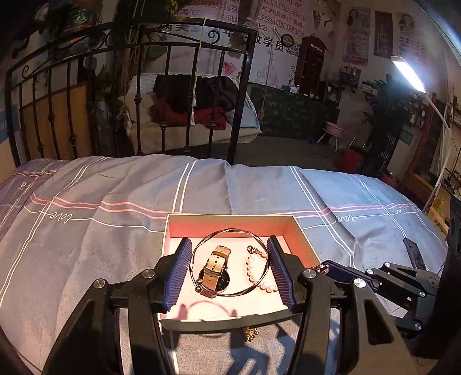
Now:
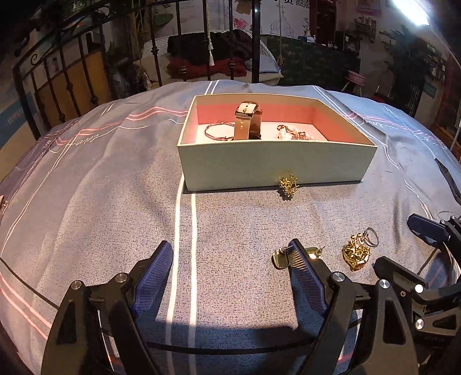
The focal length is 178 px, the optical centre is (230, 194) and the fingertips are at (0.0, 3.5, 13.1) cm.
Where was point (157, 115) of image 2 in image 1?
[130, 214]
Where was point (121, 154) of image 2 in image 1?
[98, 263]
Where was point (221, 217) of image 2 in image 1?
[194, 356]
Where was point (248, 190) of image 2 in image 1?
[215, 332]
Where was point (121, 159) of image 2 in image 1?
[99, 272]
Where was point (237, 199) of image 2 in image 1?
[206, 342]
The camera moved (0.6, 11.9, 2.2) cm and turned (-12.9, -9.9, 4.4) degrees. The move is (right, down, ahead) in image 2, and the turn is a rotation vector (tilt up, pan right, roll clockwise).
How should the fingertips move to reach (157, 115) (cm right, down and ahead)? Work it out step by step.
Match in image 1: (130, 214)
Lens distortion: too large to triangulate
Estimated depth: about 26.9 cm
Right of the camera: about -12.6 cm
Down from the camera: about -13.8 cm
Offset = (right, down, depth) - fingertips = (-12.6, -13.8, 26.9) - (0.0, 3.5, 13.1) = (-12.6, -17.3, 13.8) cm
Would closing now pinch that exact spot? no
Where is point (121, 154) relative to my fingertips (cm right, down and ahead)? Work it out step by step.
Match in image 1: (98, 263)
Lens distortion: too large to triangulate
Estimated depth: about 20.6 cm
Right of the camera: about -14.9 cm
Down from the camera: about -5.5 cm
Offset = (right, down, depth) - fingertips = (-14.9, -5.5, 20.6) - (0.0, 3.5, 13.1) = (-14.9, -9.0, 7.5) cm
Would closing now pinch that exact spot? no
